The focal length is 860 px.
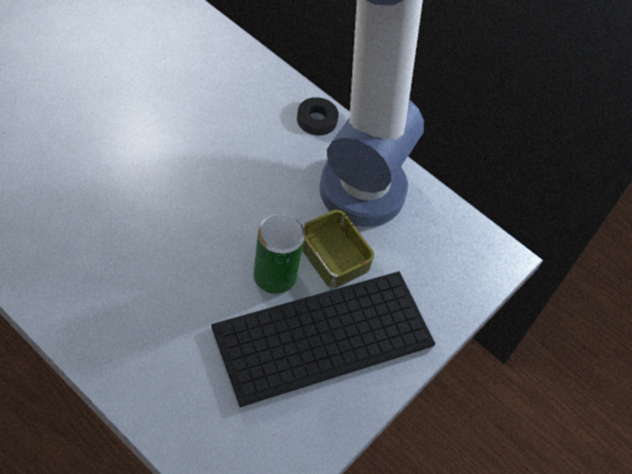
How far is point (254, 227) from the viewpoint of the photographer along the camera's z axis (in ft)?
4.437

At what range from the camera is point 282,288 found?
4.188 feet

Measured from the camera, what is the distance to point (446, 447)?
2.060m

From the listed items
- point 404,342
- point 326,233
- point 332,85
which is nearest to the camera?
point 404,342

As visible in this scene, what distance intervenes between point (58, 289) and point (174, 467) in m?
0.318

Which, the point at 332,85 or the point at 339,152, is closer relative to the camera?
the point at 339,152

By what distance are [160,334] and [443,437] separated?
1052 millimetres

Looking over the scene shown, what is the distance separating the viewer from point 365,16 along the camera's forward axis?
1.087 meters

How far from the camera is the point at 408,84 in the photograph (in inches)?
46.65

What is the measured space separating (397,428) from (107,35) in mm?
1131

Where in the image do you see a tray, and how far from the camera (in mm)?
(336, 249), 1344 mm

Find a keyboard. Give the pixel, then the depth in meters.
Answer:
(320,338), 1.243 meters

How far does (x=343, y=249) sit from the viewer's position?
4.414 feet

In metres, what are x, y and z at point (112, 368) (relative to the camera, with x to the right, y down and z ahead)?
(-0.282, 0.183, 1.195)

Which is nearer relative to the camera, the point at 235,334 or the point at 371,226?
the point at 235,334

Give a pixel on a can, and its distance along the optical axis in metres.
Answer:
[277,253], 1.192 metres

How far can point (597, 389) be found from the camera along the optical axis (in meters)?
2.194

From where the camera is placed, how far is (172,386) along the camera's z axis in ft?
3.906

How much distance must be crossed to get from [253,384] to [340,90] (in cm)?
99.5

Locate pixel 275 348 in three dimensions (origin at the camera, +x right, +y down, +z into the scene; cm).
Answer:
(-5.8, 15.8, 122.6)
